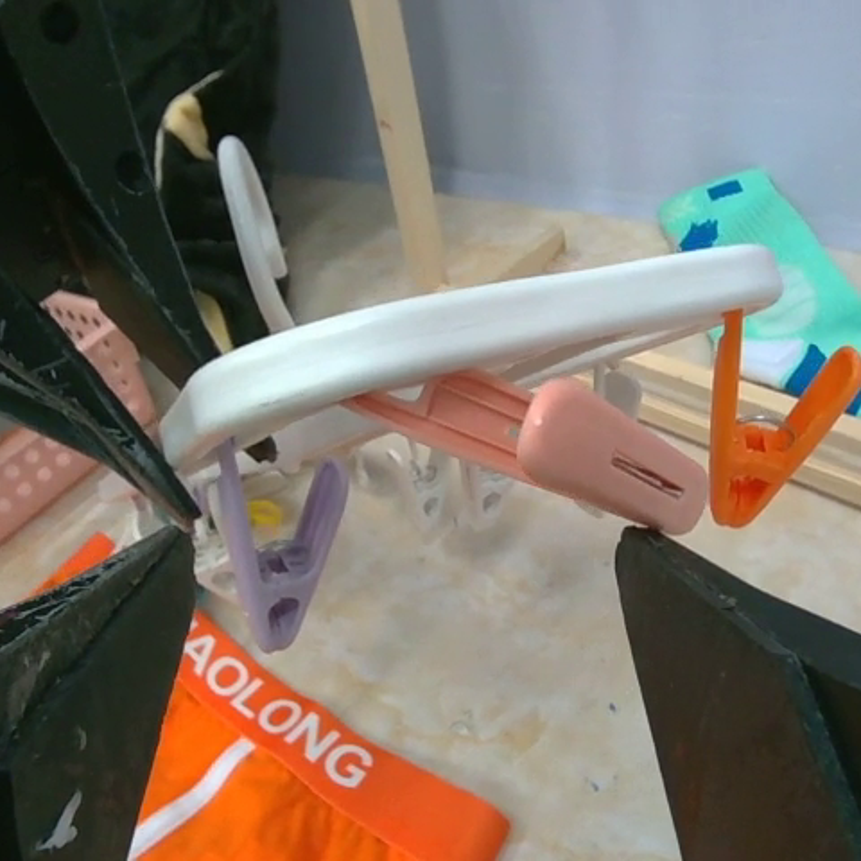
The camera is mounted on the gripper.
A mislabeled point sits on the underwear @ x=275, y=788 although it was supposed to mark the orange clothespin @ x=761, y=447. Is the mistake an offset to the left or right?
A) left B) right
A

Suppose the orange clothespin @ x=761, y=447 was accidentally set down in the underwear @ x=275, y=788's spot. To return it, should it go left or right in this view?
A) right B) left
A

If an object sitting exactly at the photo's centre swapped places with the purple clothespin @ x=280, y=569, which way would the purple clothespin @ x=280, y=569 move, left or right?
A) right B) left
A

Comparing closeness to the camera, which of these claims is a mistake: the purple clothespin @ x=280, y=569 is nearer or the underwear @ x=275, y=788 is nearer?
A) the underwear is nearer B) the purple clothespin is nearer
A

Looking at a transparency of this image from its reverse side, is the purple clothespin @ x=280, y=569 to the left or right?
A) right B) left
A

